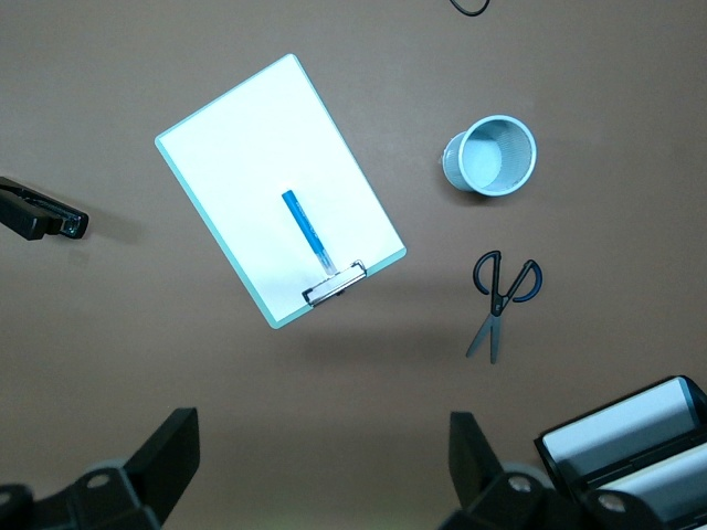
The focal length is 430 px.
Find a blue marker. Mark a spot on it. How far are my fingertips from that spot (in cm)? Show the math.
Where the fingertips would meet: at (328, 422), depth ≈ 16.4 cm
Blue marker: at (307, 231), depth ≈ 57.8 cm
Ahead = object depth - fingertip depth = 57.8 - 16.4 = 41.4 cm
Right of the fingertips ≈ -5.5 cm
Down from the fingertips ≈ -10.8 cm
Straight-line distance = √(ahead² + right² + down²) = √(41.4² + (-5.5)² + (-10.8)²) = 43.1 cm
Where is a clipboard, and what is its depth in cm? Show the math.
Pixel: (266, 140)
Edge pixels: (222, 95), (343, 289)
Apparent span = √((343 - 222)² + (289 - 95)²) = 229 px
Actual span ≈ 30.7 cm
Distance from the camera = focal length × actual span / apparent span = 430 × 30.7 / 229 = 57.6 cm
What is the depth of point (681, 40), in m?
0.559
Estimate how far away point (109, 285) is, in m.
0.605
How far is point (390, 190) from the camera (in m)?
0.587
